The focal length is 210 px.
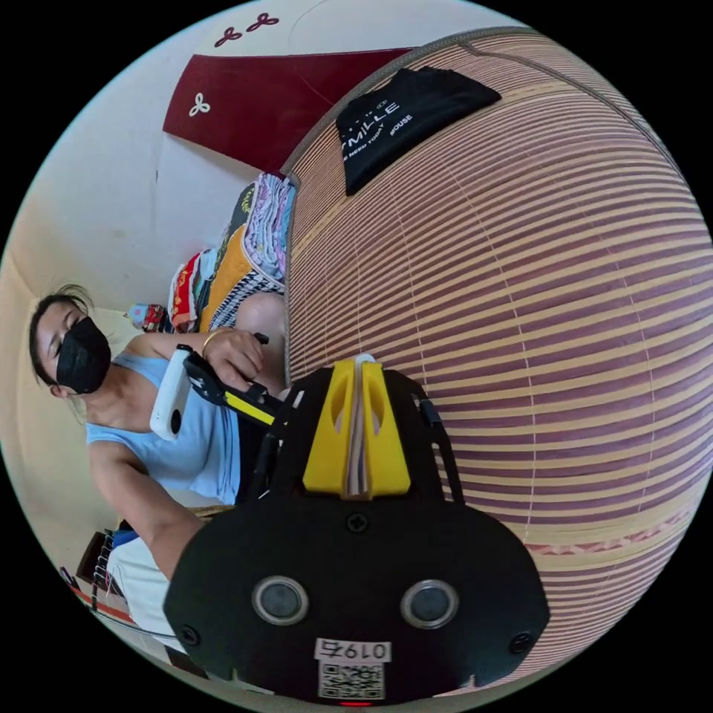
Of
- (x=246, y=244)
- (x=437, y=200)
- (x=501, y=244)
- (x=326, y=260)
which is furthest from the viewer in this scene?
(x=246, y=244)

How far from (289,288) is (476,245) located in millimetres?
516

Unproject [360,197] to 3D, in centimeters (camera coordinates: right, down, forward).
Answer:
(0.1, -34.0, 36.1)

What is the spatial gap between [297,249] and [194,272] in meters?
1.221

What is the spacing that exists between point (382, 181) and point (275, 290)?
1.693 feet

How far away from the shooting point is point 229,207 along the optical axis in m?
1.004

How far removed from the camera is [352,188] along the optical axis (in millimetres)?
365

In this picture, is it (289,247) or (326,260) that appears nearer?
(326,260)

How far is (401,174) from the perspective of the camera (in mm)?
276

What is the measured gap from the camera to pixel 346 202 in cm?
40.1

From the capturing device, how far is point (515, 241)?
139mm

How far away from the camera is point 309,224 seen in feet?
1.719

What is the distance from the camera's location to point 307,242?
0.515 m

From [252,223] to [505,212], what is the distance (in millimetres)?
757

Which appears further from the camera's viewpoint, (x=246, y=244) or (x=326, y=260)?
(x=246, y=244)

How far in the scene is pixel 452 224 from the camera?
194mm

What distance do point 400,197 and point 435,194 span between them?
77mm

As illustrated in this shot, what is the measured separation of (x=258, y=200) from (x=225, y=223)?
0.864m

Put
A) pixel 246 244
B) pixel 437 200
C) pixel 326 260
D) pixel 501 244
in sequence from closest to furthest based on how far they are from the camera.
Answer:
pixel 501 244 → pixel 437 200 → pixel 326 260 → pixel 246 244

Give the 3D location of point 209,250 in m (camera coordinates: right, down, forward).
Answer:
(-1.174, -0.855, 1.239)

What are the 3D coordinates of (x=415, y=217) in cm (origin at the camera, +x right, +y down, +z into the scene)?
(7.4, -19.3, 23.9)

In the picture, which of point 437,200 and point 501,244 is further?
point 437,200

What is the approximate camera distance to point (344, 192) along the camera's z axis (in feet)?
1.359
